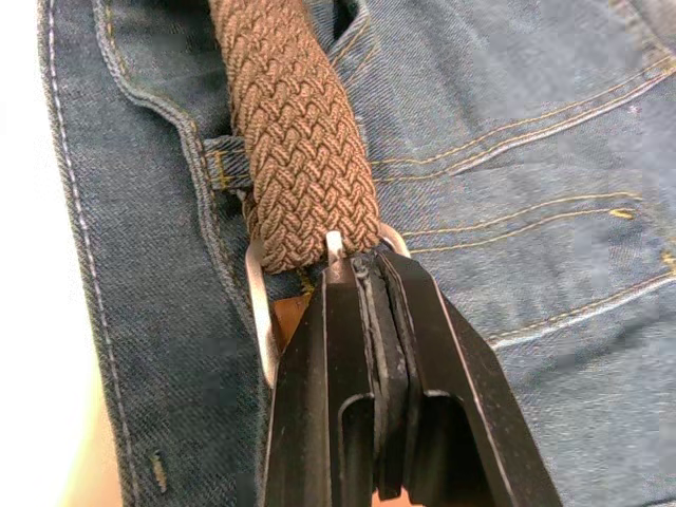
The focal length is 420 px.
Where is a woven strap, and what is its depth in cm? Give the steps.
Location: (296, 138)
Opposite edges: (240, 137), (354, 117)
Apparent size = sqrt((354 - 240)^2 + (137 - 117)^2) = 116 px
Physical size ≈ 2.8 cm
Depth = focal length * physical size / apparent size = 420 * 2.8 / 116 = 10.1 cm
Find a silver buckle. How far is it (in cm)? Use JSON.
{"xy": [260, 300], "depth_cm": 9.9}
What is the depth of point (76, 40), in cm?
12.5
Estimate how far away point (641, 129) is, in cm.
20.1
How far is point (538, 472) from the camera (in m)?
0.053
